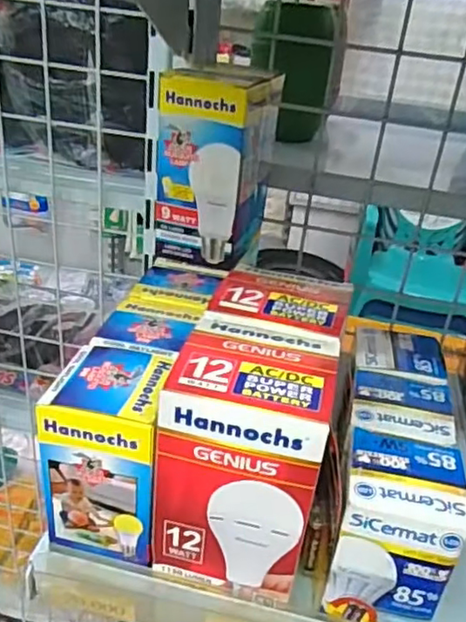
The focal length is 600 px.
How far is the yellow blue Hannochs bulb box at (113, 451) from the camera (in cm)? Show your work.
Edges: (108, 342), (84, 550)
Actual size ≈ 12.3 cm
Size in the image = sqrt((108 - 84)^2 + (550 - 342)^2) = 209 px
Depth = focal length * actual size / size in the image = 600 * 12.3 / 209 = 35.3 cm
